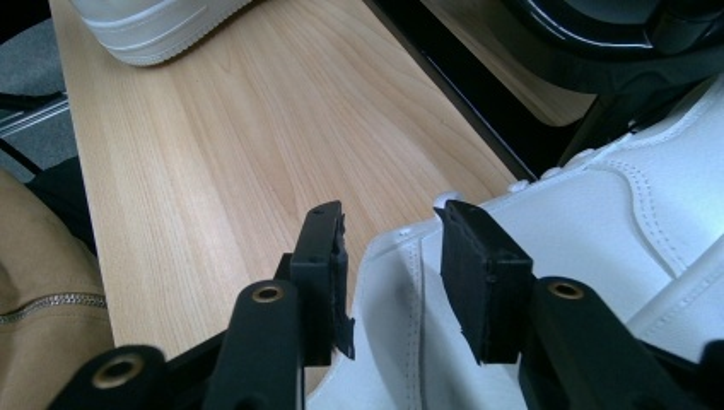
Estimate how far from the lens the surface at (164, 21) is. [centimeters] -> 27.3
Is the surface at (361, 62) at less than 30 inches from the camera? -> Yes
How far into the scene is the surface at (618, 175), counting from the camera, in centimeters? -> 11.8
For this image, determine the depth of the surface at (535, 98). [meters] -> 0.242
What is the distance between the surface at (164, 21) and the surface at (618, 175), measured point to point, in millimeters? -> 304
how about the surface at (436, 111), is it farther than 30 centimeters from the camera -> No
